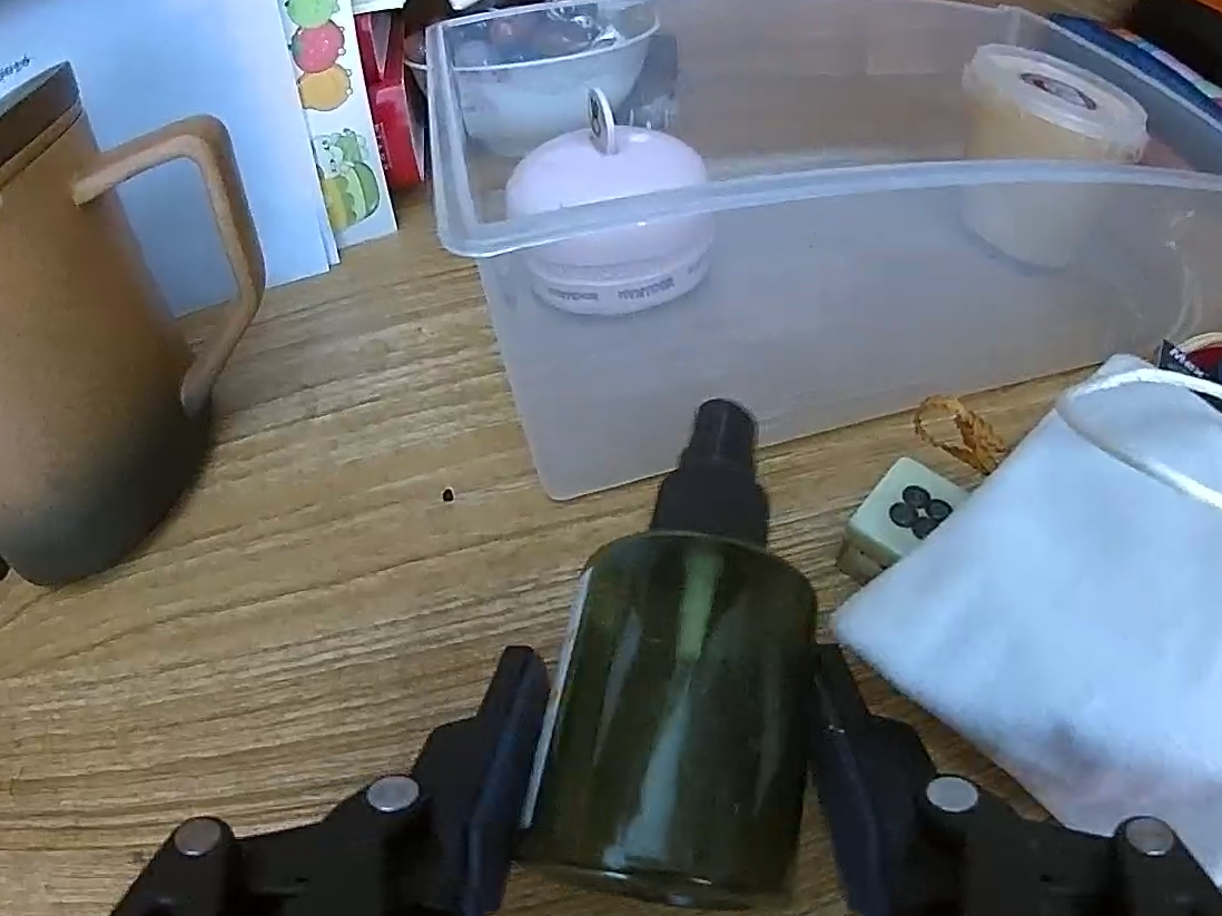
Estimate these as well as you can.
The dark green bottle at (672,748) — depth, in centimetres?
The distance between the lens and the dark green bottle at (672,748) is 8.3 centimetres.

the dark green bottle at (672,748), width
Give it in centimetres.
The width across the dark green bottle at (672,748) works out to 3.7 centimetres.

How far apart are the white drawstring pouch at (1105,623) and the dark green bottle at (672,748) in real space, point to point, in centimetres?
The 3D distance between the white drawstring pouch at (1105,623) and the dark green bottle at (672,748) comes to 6.3 centimetres.

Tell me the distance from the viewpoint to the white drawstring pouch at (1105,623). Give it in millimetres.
Relative to the camera, the white drawstring pouch at (1105,623) sits at a depth of 83 millimetres.

